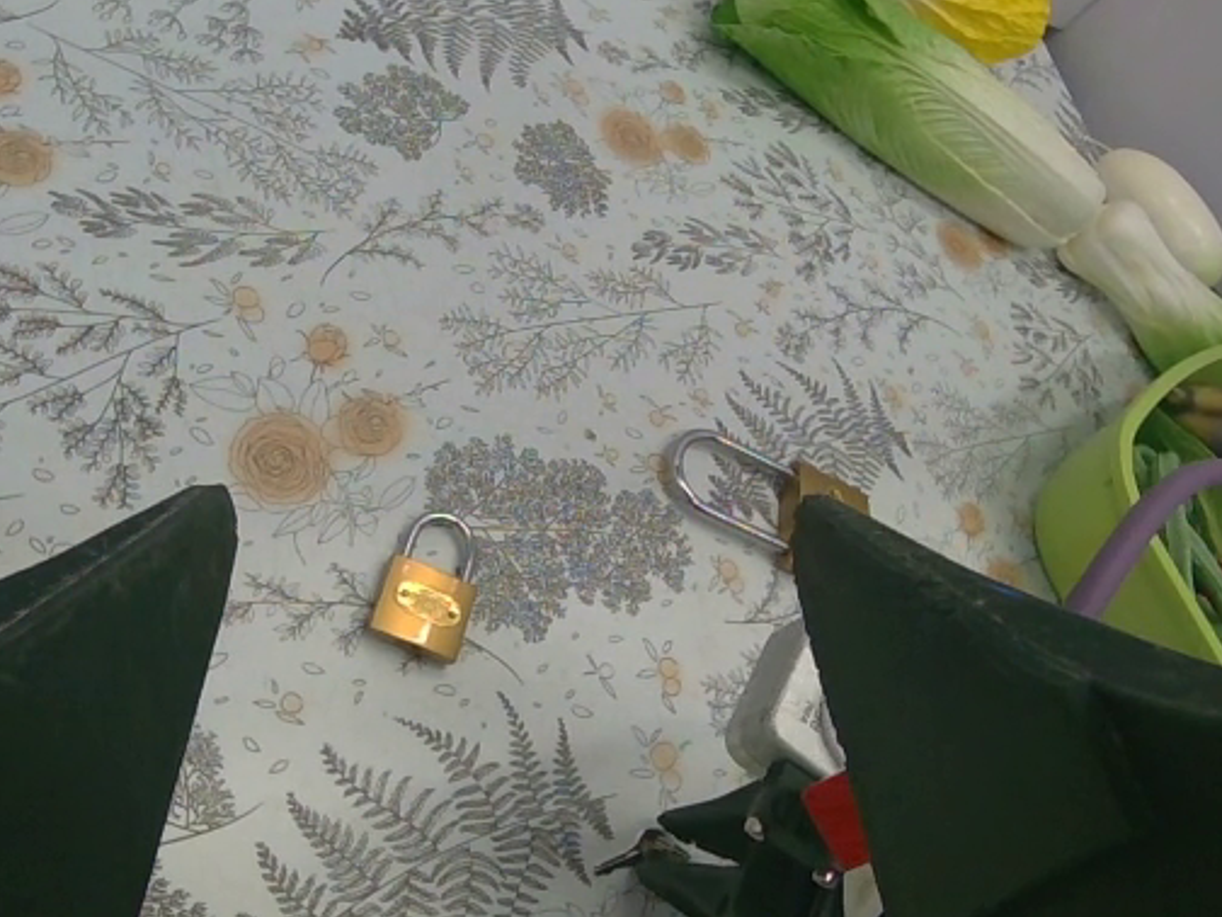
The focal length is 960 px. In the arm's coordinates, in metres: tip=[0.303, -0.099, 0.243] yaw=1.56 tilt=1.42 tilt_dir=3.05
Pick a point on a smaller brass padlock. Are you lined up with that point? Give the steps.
Smaller brass padlock: pixel (423, 612)
Where the gripper would land if lowered straight down: (222, 738)
Gap right in the image ≈ 0.064 m
Gap up in the image ≈ 0.050 m
Image right, in the arm's axes = (cos(yaw), sin(yaw)) = (cos(1.56), sin(1.56)) = (0.011, 1.000)
Image up, in the arm's axes = (-sin(yaw), cos(yaw)) = (-1.000, 0.011)
Move = gap right * image right + gap up * image up = 0.064 * (0.011, 1.000) + 0.050 * (-1.000, 0.011) = (-0.049, 0.065) m
Goal = tip + move = (0.303, -0.099) + (-0.049, 0.065) = (0.254, -0.034) m
Length of the move = sqrt((-0.049)^2 + 0.065^2) = 0.081 m
Lined up (within 0.02 m)? 0.081 >= 0.02, so no
